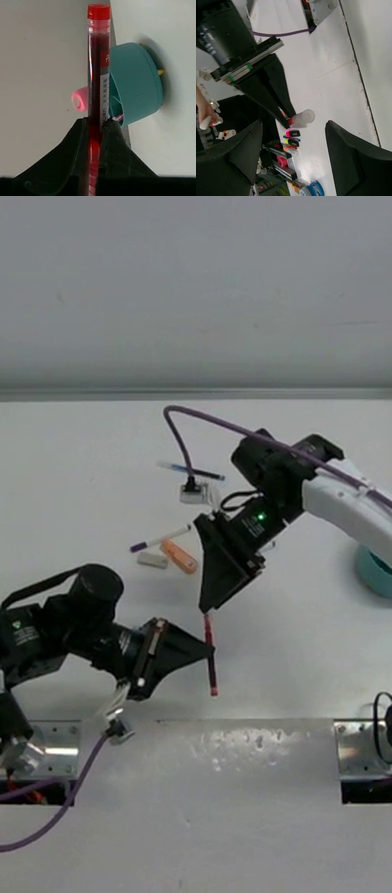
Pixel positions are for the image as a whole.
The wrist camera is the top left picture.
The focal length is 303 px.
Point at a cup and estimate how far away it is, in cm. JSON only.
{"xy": [138, 83], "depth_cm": 51.2}
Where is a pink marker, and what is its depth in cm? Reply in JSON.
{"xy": [80, 98], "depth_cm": 54.3}
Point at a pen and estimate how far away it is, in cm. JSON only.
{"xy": [95, 67], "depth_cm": 13.1}
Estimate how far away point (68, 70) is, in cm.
82.8
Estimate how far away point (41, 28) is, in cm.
74.4
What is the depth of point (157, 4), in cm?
47.6
